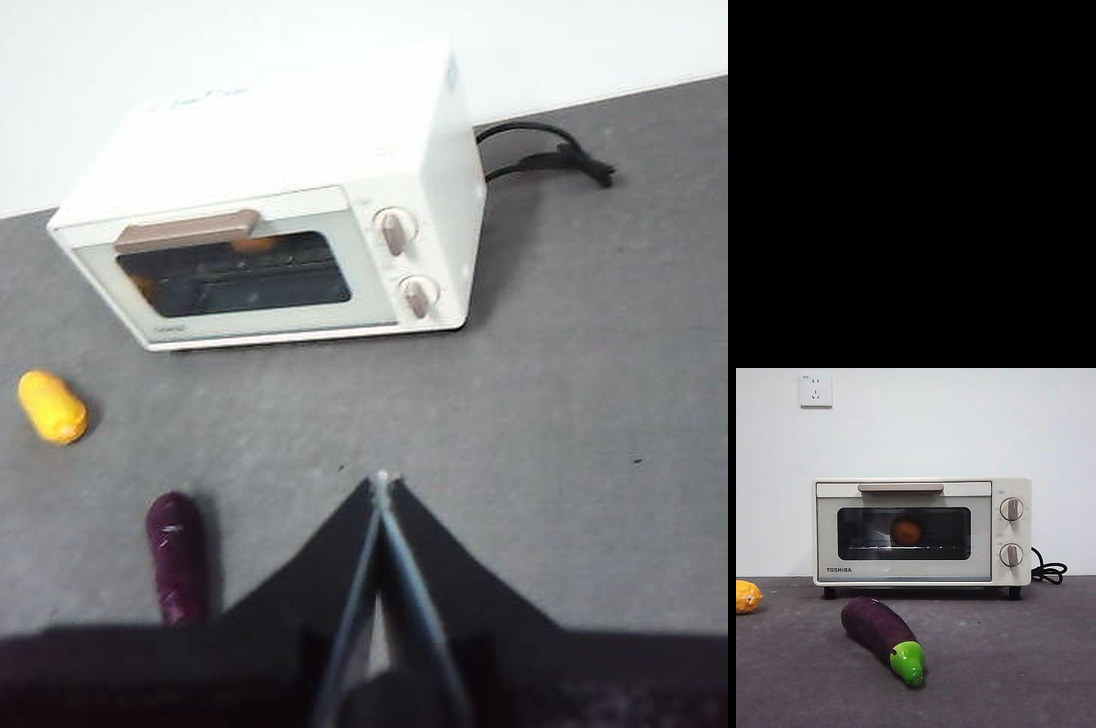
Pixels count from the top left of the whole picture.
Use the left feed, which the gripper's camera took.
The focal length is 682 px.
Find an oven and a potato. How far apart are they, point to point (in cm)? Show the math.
Oven: at (287, 212), depth ≈ 56.3 cm
Potato: at (250, 244), depth ≈ 60.2 cm
Offset in the image plane ≈ 4.2 cm
Depth offset = 60.2 − 56.3 = 3.9 cm
Straight-line distance = √(offset in the image plane² + depth offset²) = √(4.2² + 3.9²) = 5.7 cm
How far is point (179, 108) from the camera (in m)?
0.699
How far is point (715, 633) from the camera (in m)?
0.434
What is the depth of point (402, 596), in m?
0.100
